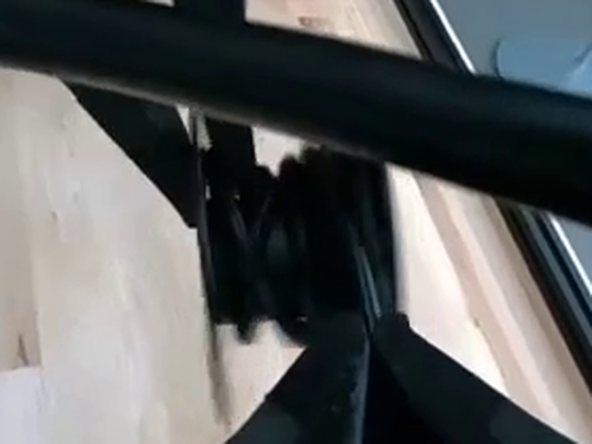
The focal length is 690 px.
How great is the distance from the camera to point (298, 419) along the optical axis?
0.227ft

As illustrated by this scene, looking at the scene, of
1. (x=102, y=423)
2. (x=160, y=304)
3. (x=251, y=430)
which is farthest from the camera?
(x=160, y=304)

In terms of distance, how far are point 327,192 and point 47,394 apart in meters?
0.29

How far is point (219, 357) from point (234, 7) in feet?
0.96

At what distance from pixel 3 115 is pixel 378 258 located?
1.310 ft

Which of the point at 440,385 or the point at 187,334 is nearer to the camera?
the point at 440,385

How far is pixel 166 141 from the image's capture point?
13.3 centimetres

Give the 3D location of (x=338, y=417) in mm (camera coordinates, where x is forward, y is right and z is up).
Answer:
(70, 4, -20)

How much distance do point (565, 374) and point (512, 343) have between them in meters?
0.04

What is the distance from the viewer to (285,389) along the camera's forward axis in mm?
77

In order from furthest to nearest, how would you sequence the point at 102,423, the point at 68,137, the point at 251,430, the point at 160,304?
the point at 68,137, the point at 160,304, the point at 102,423, the point at 251,430

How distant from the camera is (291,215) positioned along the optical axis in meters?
0.13

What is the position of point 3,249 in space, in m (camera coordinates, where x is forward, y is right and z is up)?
(0.403, -0.172, -0.016)

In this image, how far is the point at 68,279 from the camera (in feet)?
1.32

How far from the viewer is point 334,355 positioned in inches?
3.44

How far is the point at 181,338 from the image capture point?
0.40m

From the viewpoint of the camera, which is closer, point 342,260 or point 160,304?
point 342,260

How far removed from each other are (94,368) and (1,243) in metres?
0.10

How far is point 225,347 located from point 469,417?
33.5cm

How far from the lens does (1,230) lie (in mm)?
409

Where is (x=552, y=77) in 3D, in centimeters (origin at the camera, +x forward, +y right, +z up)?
(182.5, 69.0, 38.8)

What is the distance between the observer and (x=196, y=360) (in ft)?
1.28
